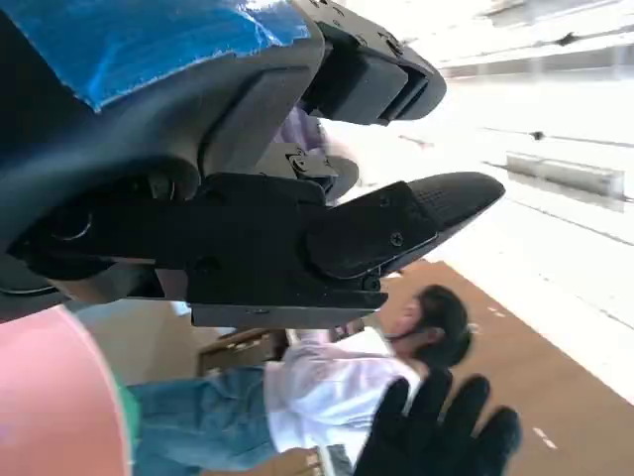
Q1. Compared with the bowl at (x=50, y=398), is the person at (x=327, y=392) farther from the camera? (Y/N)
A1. Y.

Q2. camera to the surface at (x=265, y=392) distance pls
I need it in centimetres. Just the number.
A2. 85.9

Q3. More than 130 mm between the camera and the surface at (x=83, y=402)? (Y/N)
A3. Y.

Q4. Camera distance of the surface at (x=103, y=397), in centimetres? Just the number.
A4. 30.3

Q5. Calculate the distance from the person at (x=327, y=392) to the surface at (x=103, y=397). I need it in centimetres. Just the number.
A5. 56.5

